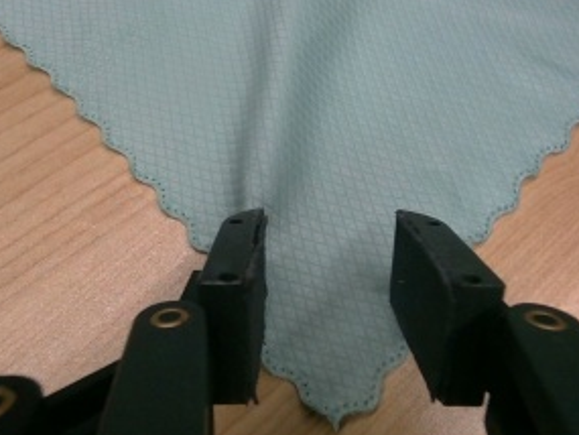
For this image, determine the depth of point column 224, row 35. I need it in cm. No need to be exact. 15 centimeters
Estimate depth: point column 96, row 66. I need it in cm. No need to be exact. 14 centimeters
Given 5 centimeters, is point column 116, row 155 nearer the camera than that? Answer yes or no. no
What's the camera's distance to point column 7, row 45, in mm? 145 millimeters
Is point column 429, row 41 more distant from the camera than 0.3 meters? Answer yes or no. no
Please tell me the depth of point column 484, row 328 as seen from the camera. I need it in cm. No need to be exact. 7 centimeters
